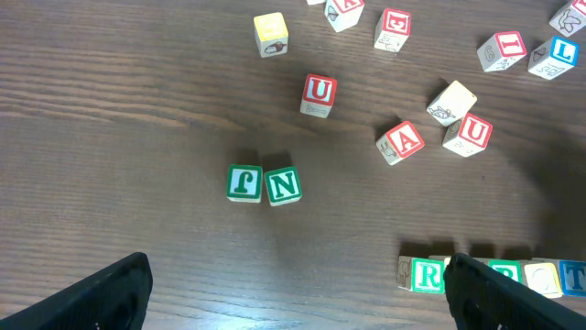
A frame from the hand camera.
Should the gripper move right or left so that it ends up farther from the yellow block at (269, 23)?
right
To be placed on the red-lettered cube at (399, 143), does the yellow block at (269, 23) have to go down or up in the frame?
down
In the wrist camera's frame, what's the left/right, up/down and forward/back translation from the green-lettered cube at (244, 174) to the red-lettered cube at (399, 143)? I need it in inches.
5.7 to the right, then 1.2 up, then 0.7 forward
